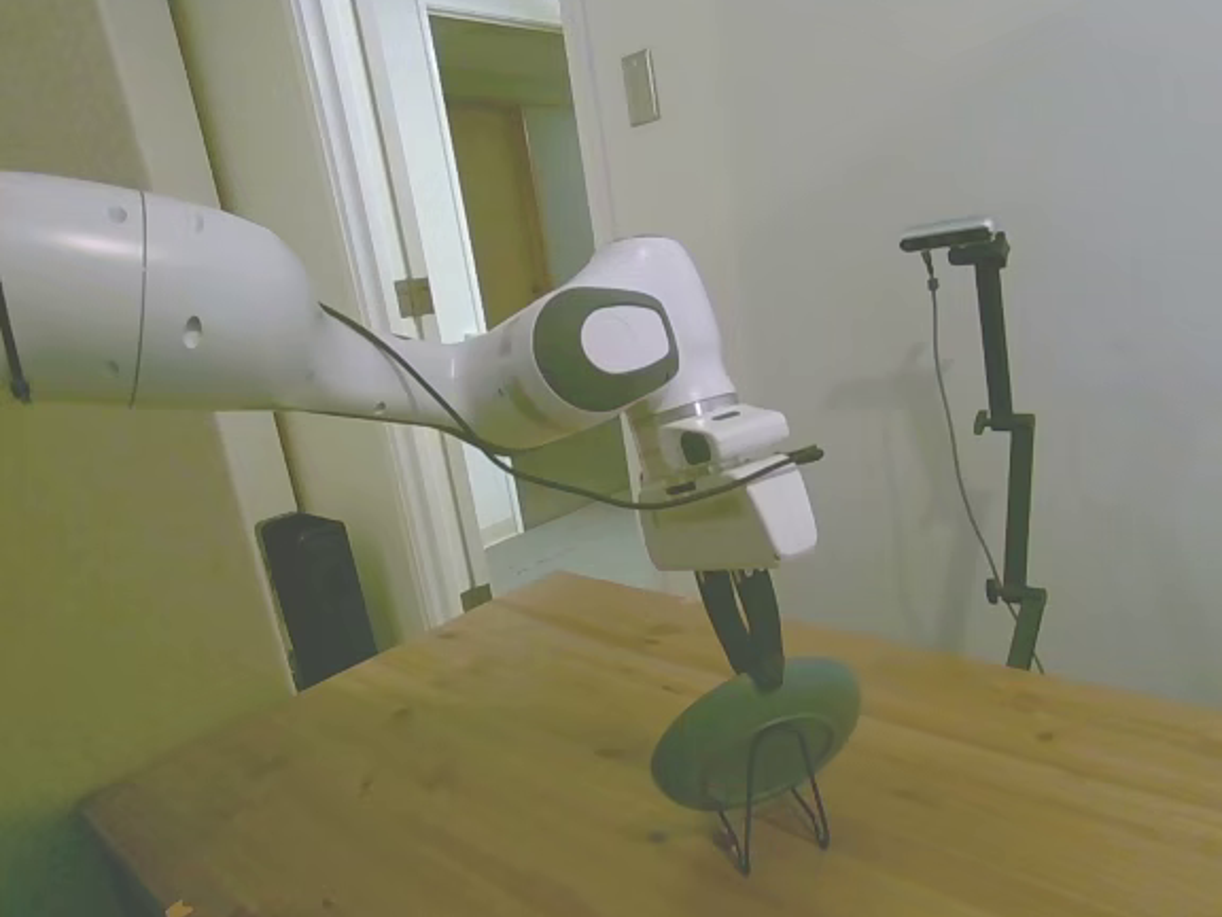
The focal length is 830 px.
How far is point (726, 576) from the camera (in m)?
0.667
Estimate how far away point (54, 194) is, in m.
0.378
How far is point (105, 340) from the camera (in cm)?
38.4
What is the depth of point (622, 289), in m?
0.569
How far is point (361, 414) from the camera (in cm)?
57.5
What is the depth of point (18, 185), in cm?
37.3
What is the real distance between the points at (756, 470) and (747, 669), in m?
0.190
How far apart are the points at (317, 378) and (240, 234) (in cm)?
10.2
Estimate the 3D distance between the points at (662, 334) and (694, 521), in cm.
15.0
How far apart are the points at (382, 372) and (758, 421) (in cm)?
26.0
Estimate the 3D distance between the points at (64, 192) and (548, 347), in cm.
25.3
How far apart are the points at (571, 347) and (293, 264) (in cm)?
16.5
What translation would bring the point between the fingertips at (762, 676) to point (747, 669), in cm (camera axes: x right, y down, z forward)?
-1.0, -0.2, 1.4
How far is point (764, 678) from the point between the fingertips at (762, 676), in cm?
2.6
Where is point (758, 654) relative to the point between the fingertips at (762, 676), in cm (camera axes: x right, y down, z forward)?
-0.6, -2.2, -2.7
